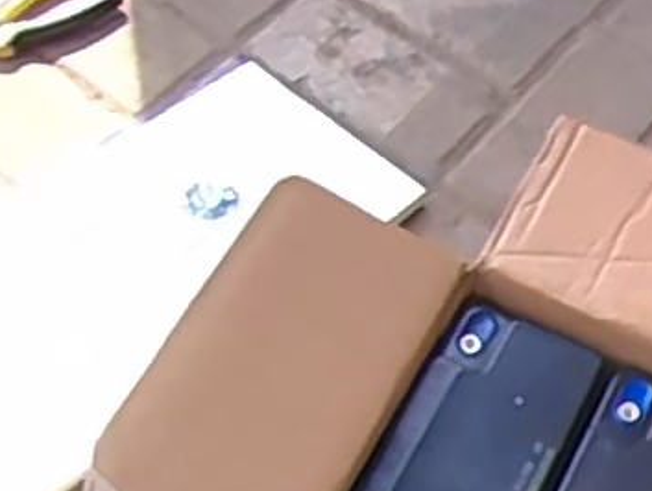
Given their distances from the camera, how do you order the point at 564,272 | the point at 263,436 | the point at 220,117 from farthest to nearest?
1. the point at 220,117
2. the point at 564,272
3. the point at 263,436

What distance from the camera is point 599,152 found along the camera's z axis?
533 millimetres

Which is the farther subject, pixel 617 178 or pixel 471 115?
pixel 471 115

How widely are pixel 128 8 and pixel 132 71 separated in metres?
0.075

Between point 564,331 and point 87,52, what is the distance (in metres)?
0.478

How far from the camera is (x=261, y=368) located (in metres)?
0.451

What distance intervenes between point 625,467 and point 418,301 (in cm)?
11.6

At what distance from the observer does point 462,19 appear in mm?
862

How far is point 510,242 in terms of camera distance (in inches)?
20.22

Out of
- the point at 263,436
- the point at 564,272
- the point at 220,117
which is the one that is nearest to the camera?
the point at 263,436

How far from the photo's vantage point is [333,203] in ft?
1.634

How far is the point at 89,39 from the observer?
2.803ft

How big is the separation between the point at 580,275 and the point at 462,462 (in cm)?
10.2

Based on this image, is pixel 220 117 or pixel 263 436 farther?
pixel 220 117

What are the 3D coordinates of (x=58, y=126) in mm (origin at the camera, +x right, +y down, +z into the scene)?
(-195, -87, 814)

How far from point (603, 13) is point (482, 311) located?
16.93 inches

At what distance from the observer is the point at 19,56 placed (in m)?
0.841

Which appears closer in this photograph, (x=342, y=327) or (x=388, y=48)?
(x=342, y=327)

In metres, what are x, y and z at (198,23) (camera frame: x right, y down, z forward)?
(-0.100, -0.175, 0.873)

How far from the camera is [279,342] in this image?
456 millimetres

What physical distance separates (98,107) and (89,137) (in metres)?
0.037

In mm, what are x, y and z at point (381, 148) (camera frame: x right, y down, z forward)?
(40, -70, 800)

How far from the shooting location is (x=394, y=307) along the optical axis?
1.583 ft
